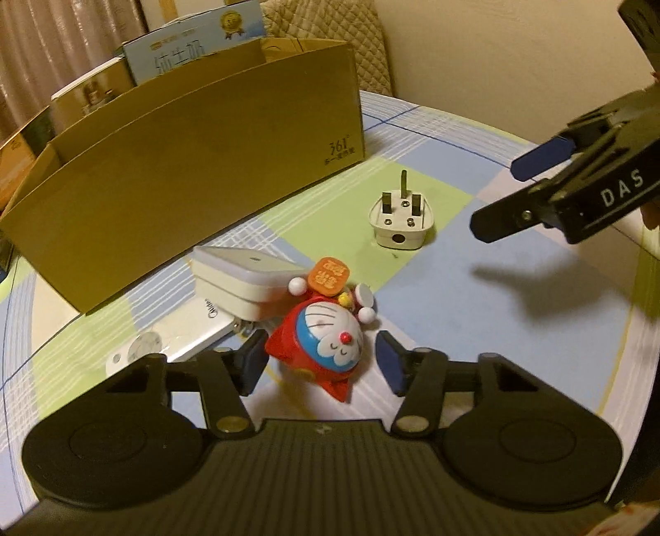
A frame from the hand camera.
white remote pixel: 173,342
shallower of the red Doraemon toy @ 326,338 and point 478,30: The red Doraemon toy @ 326,338
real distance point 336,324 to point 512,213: 10.2 centimetres
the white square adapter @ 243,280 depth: 15.1 centimetres
